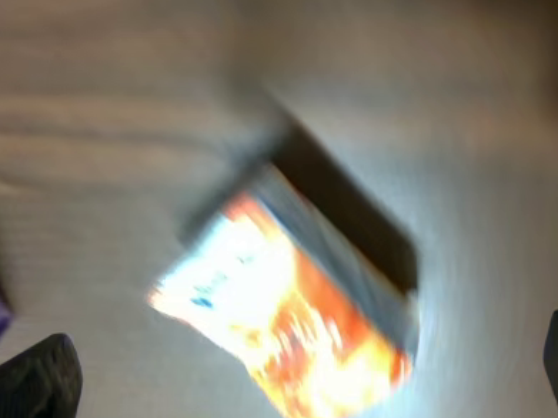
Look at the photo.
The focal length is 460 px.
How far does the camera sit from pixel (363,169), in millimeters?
Roughly 141 mm
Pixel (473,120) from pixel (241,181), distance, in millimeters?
Roughly 72 mm
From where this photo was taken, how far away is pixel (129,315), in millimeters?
Roughly 187 mm
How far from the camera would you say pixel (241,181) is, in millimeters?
Roughly 150 mm
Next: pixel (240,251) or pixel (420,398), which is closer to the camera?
Pixel (240,251)
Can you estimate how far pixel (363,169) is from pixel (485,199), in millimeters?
Roughly 38 mm
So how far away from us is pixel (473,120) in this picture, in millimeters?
Roughly 127 mm
